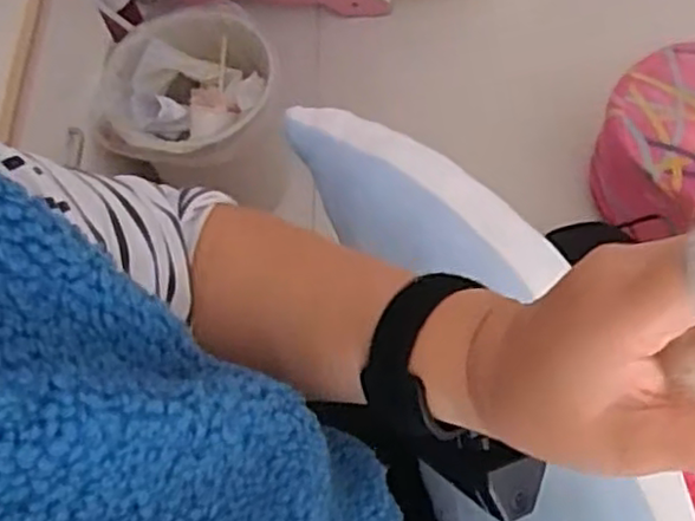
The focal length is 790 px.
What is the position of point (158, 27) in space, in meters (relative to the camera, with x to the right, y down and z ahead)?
(-0.287, -0.357, 1.227)

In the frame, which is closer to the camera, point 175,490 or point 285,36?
point 175,490

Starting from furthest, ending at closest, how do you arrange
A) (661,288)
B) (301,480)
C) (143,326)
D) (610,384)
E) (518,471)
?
1. (518,471)
2. (301,480)
3. (143,326)
4. (610,384)
5. (661,288)

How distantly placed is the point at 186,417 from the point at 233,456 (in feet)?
0.109

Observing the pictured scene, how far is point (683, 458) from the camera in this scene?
0.241m

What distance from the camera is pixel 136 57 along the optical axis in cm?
121.8

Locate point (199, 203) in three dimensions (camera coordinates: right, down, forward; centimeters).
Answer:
(-7.4, -2.9, 40.3)

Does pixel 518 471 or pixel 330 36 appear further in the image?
pixel 330 36

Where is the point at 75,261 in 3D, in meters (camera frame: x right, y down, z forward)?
(-0.080, 0.000, 0.236)

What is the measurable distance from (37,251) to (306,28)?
1.498 meters

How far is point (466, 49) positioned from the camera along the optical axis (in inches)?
62.80

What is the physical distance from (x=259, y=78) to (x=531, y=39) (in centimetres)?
62.9

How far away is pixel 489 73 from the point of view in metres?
1.594

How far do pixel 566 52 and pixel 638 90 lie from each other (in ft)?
1.425

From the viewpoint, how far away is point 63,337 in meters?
0.240

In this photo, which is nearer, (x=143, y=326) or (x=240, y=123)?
(x=143, y=326)

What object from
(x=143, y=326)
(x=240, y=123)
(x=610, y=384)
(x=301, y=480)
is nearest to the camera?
(x=610, y=384)

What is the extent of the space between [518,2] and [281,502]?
1439 millimetres

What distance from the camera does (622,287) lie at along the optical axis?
0.751 ft

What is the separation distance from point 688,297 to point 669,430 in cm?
5.5

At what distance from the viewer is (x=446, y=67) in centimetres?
162.1

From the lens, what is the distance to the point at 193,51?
1.232 metres

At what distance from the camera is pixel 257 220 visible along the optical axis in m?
0.400
